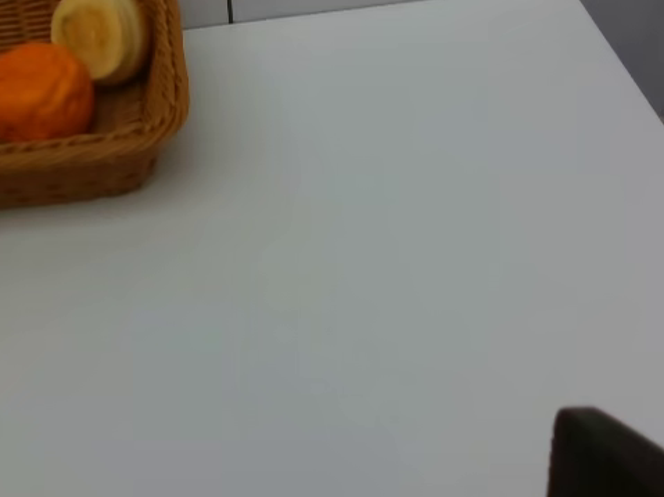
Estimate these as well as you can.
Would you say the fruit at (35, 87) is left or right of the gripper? The fruit at (35, 87) lies to the gripper's left.
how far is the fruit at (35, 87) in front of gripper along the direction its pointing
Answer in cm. The remaining forward travel before the fingers are even with the fruit at (35, 87) is 42.9 cm.
